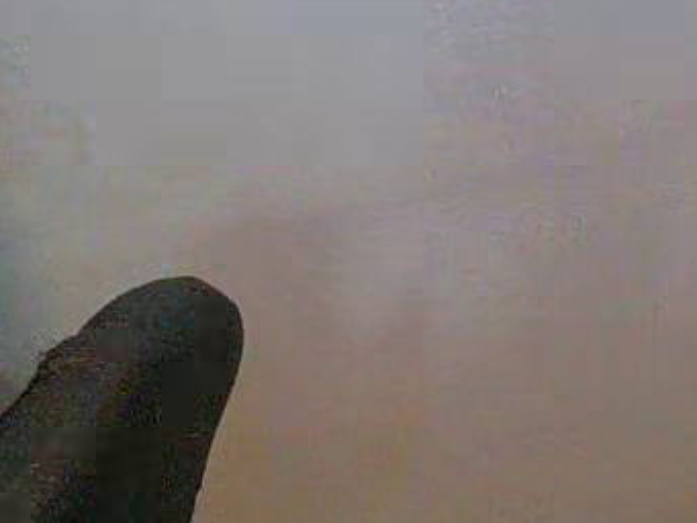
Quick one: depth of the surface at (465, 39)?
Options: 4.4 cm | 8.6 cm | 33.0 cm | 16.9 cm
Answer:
33.0 cm
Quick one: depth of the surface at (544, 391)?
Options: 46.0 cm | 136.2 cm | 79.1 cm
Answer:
46.0 cm
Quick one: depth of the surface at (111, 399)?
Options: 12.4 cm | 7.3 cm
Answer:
7.3 cm
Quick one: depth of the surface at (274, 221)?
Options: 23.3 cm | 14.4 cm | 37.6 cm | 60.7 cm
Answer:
37.6 cm
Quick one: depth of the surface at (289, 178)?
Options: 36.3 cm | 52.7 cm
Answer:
36.3 cm
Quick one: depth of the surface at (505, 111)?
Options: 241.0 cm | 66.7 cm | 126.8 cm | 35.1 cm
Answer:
35.1 cm
